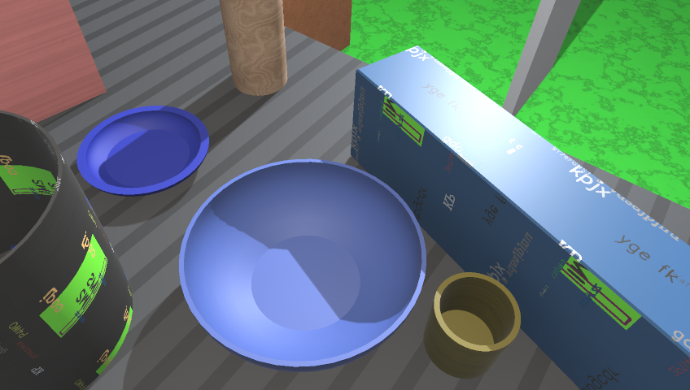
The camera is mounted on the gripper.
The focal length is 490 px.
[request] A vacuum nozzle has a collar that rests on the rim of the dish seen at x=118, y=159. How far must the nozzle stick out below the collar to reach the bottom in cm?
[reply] 0.8
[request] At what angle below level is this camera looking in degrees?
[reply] 50
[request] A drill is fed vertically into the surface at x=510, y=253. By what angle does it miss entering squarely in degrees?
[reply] 90
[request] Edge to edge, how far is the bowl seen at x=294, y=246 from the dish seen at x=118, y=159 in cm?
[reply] 3.9
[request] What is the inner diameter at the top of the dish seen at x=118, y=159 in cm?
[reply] 6.2
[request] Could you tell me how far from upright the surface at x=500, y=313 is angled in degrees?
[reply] 1
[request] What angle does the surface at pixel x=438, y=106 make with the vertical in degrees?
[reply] 90
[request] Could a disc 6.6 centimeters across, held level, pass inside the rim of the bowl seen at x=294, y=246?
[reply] yep
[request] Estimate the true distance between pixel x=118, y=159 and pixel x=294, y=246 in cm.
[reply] 11.9
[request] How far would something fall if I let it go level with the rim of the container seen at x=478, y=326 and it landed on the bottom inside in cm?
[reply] 2.8
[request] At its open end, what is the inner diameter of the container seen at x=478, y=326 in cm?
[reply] 3.0
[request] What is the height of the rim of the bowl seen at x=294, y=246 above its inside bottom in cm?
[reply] 2.8
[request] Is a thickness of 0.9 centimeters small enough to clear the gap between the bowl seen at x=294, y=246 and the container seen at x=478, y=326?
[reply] nope
